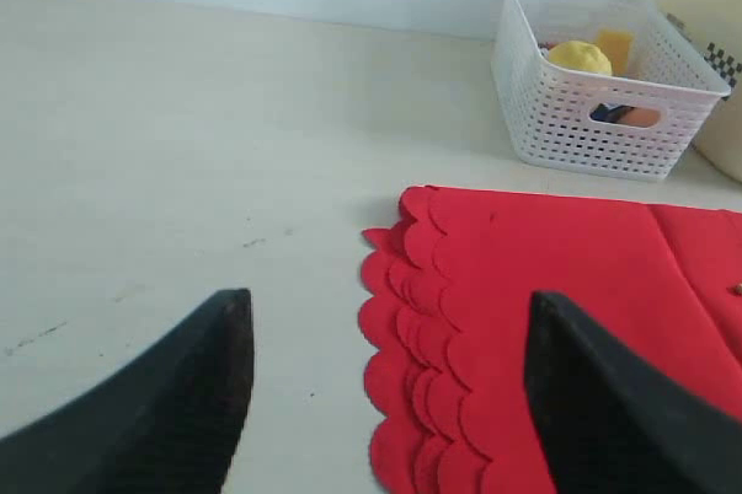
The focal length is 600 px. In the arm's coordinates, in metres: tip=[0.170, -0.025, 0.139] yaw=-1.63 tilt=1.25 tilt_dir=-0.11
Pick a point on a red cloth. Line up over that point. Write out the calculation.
Red cloth: pixel (453, 275)
Where the gripper would land: below the picture
Offset right in the picture: about 0.065 m
Offset up in the picture: about 0.171 m
Picture right, in the arm's axes = (cos(yaw), sin(yaw)) = (cos(-1.63), sin(-1.63)) = (-0.059, -0.998)
Picture up, in the arm's axes = (-sin(yaw), cos(yaw)) = (0.998, -0.059)
Move = offset right * picture right + offset up * picture up = 0.065 * (-0.059, -0.998) + 0.171 * (0.998, -0.059) = (0.167, -0.075) m
Target = tip + move = (0.170, -0.025) + (0.167, -0.075) = (0.337, -0.100) m
Length of the move = sqrt(0.167^2 + (-0.075)^2) = 0.183 m
Lined up already (within 0.02 m)? 0.183 >= 0.02, so no
